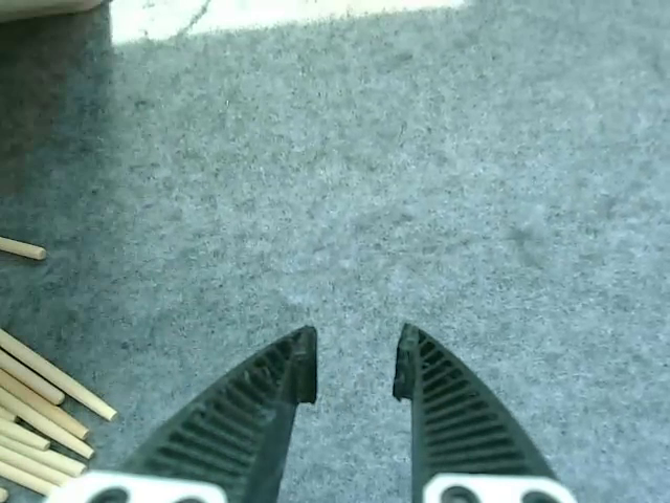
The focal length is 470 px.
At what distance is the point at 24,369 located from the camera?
205 millimetres

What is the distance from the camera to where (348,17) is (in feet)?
0.794

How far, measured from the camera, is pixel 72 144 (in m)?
0.232

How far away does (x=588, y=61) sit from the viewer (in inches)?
9.04

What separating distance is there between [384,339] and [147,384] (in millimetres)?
104

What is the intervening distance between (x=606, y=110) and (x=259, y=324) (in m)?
0.189

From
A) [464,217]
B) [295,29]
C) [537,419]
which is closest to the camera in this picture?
[537,419]

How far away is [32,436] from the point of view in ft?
0.644

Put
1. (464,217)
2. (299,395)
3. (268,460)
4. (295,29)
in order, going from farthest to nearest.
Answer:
(295,29) > (464,217) > (299,395) > (268,460)

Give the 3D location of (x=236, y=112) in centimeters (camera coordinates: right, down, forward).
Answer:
(-5.5, -6.9, 23.2)

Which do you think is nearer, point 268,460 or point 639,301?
point 268,460

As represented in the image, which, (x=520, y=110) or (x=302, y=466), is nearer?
(x=302, y=466)

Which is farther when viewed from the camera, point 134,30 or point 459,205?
point 134,30

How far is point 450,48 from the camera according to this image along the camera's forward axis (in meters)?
0.235

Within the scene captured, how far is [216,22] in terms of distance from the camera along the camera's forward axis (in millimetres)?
245

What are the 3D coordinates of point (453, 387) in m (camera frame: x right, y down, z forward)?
(0.024, 0.030, 0.106)

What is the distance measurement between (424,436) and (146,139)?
0.201 meters

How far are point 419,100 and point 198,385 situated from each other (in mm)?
166

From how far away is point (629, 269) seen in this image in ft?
0.673

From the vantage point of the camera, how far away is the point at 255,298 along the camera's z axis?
0.689ft

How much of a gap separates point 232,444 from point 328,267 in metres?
0.128

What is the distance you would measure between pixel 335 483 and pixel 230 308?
0.278 ft

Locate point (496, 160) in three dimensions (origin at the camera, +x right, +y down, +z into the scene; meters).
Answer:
(0.069, -0.043, 0.220)
